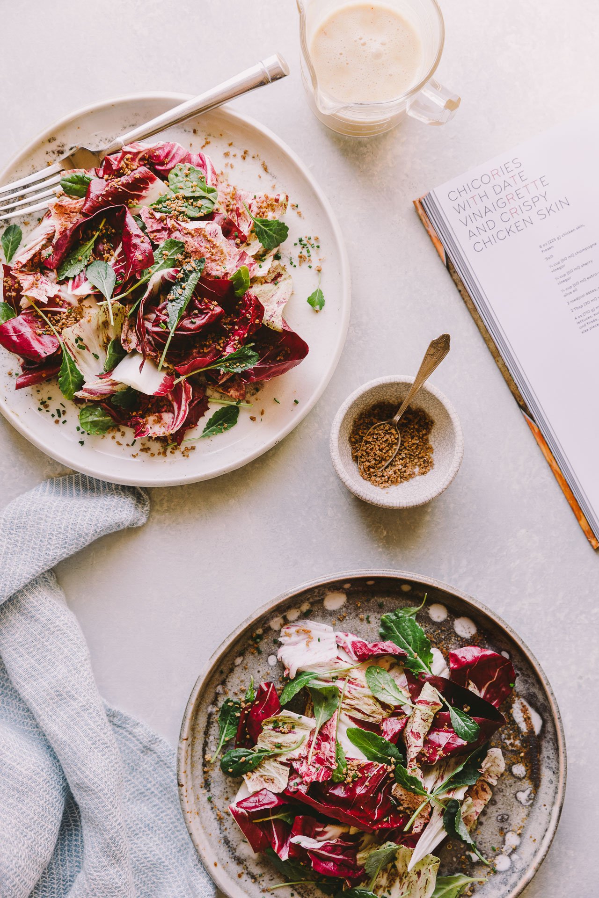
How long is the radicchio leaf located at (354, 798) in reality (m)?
0.079 m or so.
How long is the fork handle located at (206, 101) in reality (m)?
0.138 m or so.
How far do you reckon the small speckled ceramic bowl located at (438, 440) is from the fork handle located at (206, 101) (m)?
About 0.279 m apart.
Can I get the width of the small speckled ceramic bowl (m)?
It's about 0.091 m across.
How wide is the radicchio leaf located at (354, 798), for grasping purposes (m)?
Something like 0.040 m.
